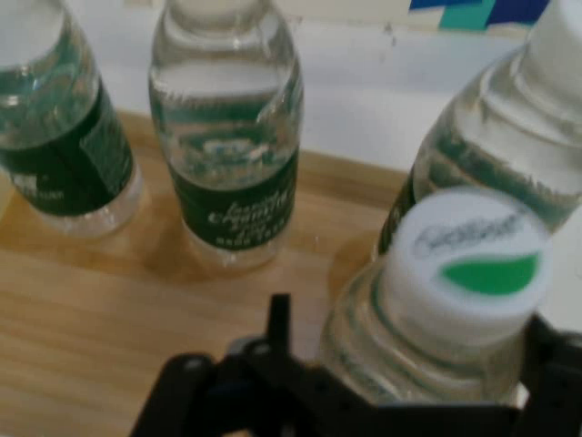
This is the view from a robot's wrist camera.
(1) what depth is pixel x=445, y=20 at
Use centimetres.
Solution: approximately 38.5 cm
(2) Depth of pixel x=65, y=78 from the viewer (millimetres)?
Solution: approximately 213 mm
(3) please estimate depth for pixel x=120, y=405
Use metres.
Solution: approximately 0.282 m
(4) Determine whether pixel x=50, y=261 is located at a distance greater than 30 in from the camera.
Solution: nope
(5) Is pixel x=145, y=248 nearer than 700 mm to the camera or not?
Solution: yep
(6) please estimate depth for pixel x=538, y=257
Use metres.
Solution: approximately 0.142 m
